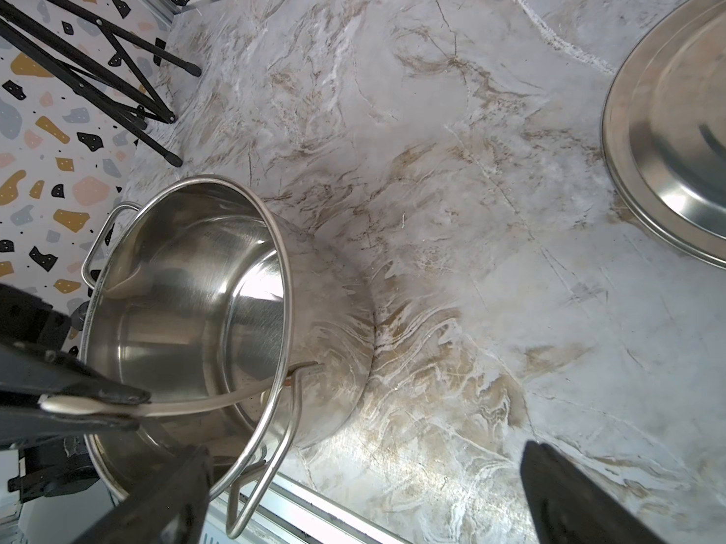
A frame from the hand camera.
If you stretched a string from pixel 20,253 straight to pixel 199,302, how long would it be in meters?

0.447

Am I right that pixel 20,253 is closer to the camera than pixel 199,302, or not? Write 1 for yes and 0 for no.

0

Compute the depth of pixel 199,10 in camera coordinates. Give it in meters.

0.696

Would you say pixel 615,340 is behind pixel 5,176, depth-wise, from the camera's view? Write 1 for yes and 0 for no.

0

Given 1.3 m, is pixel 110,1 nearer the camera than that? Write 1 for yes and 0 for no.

1

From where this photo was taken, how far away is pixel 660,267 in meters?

0.276

